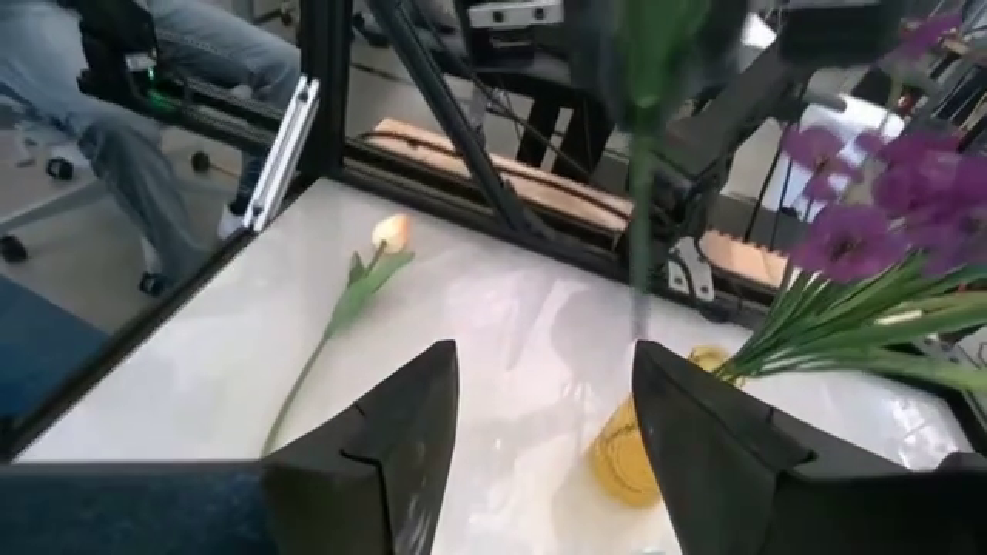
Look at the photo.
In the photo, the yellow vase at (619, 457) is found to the right of the gripper.
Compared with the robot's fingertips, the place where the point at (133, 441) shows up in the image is lower.
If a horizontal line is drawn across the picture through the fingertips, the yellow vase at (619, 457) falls below it.
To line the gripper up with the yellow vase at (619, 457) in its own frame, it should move 7.4cm right and 18.6cm down.
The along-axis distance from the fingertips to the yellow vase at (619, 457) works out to 18.9cm.
